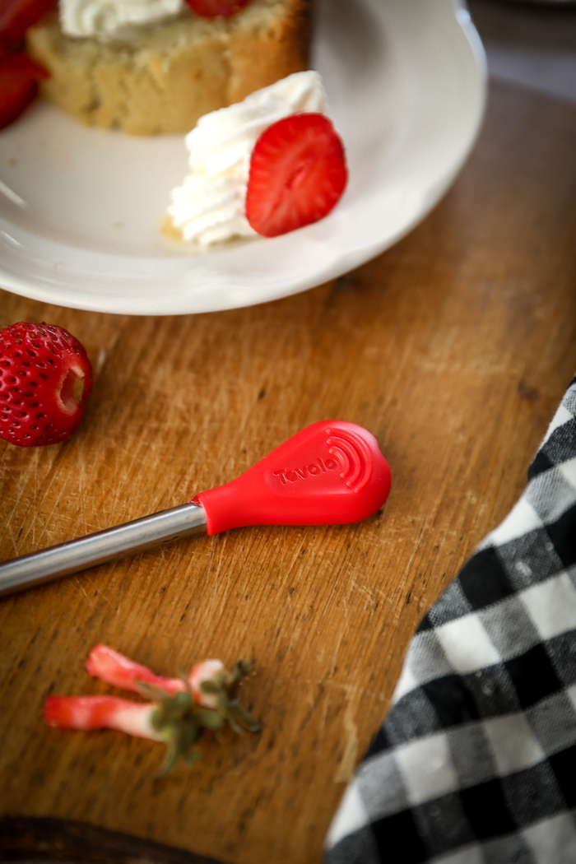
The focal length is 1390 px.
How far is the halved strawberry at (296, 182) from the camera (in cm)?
36.0
